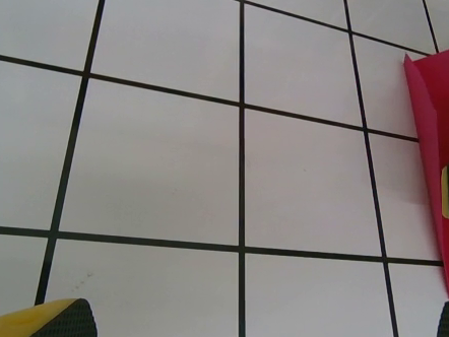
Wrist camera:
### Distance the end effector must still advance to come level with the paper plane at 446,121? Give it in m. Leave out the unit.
0.226

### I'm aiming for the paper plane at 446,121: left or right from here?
right

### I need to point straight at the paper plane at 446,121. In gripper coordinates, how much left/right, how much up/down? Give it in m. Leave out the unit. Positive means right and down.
0.140, 0.029

